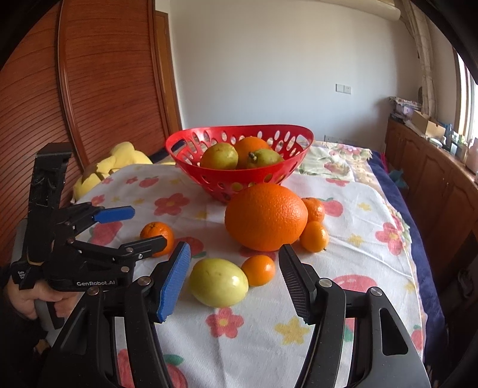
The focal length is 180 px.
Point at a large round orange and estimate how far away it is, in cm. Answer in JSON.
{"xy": [264, 217], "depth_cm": 18.0}
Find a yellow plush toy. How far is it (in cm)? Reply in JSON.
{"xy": [123, 154], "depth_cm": 65.0}
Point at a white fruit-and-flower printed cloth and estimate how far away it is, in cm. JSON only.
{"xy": [254, 342], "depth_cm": 12.7}
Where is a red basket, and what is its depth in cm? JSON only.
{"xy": [221, 184], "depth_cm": 23.7}
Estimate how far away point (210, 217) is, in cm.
27.6
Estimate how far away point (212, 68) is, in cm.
168.9
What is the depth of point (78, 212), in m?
0.164
